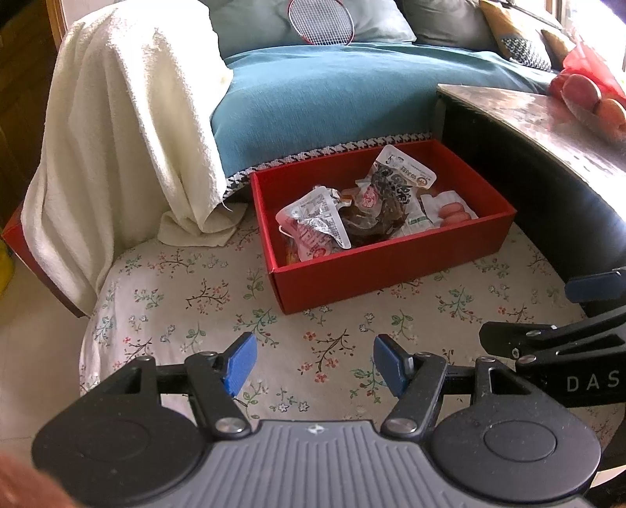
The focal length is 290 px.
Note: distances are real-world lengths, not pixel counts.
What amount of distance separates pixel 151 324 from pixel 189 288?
0.216 ft

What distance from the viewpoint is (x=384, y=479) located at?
0.144ft

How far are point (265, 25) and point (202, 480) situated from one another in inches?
36.97

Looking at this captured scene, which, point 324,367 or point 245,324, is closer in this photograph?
point 324,367

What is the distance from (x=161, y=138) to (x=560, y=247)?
0.513m

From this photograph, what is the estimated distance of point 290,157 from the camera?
36.8cm

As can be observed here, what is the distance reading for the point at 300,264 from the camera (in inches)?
9.86

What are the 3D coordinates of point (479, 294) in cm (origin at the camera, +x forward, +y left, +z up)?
(29.3, -18.7, -2.7)

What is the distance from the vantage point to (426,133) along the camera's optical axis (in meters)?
0.424

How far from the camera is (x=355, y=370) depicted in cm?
25.7

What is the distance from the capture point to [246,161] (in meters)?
0.352

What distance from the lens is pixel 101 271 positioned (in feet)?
1.220

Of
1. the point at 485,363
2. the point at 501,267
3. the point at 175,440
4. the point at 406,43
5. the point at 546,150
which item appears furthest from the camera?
the point at 406,43

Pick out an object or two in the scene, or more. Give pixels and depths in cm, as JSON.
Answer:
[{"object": "blue-covered sofa", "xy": [333, 98], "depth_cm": 34.6}]

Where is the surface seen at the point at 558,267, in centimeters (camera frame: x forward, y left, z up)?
(29.0, -32.7, 0.4)

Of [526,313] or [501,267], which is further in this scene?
[501,267]

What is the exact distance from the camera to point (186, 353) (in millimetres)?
277

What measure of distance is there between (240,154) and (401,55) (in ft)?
1.710
